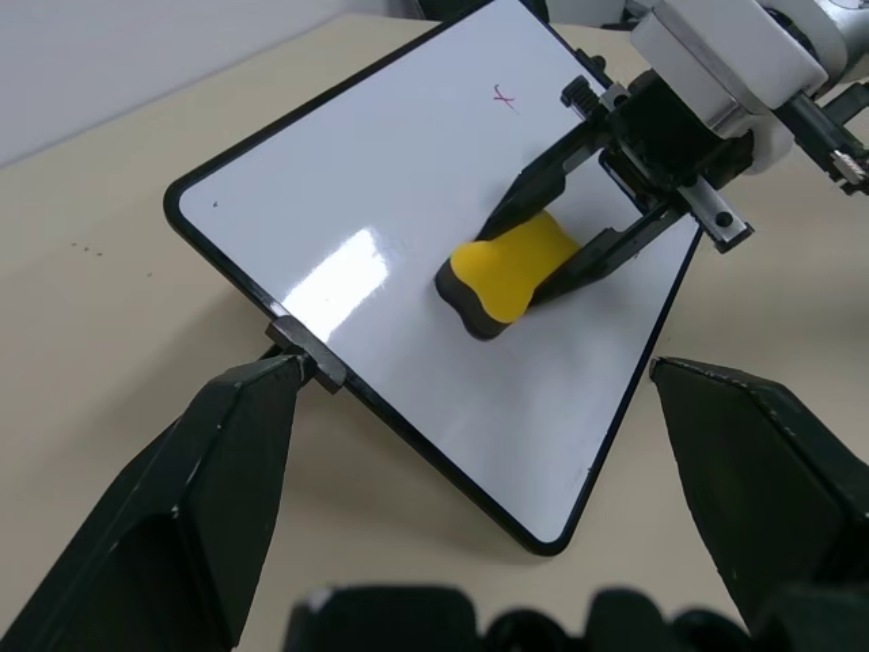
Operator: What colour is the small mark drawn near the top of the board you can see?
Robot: Red or pinkish red.
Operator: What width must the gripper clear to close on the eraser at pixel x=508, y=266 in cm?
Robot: 3.1cm
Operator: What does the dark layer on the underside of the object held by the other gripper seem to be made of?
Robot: It seems to be made of felt or a similar soft material.
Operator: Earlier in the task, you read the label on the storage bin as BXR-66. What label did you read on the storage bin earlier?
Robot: The label on the storage bin read BXR-66.
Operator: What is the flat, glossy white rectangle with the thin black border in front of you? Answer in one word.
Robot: Whiteboard
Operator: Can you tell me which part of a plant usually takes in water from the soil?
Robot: The roots usually take in water from the soil.
